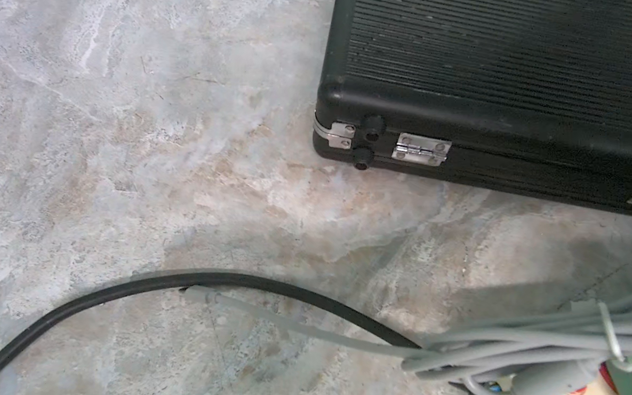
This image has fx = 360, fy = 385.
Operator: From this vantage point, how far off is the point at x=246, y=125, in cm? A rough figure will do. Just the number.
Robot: 27
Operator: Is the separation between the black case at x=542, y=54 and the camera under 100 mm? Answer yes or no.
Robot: no
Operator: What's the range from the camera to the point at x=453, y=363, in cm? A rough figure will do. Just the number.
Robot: 14
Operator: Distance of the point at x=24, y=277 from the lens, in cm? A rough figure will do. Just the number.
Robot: 21
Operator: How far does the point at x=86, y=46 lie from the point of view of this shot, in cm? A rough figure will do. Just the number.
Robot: 30
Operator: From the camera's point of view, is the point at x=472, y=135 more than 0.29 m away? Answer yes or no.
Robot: no
